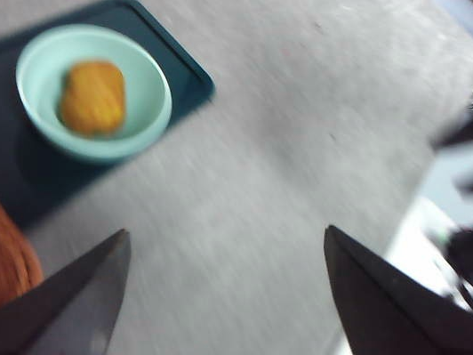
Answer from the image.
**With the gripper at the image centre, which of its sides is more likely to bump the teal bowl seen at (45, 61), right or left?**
Left.

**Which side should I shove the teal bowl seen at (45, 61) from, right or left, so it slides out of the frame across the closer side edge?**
Right.

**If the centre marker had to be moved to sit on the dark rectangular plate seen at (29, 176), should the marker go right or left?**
Left.

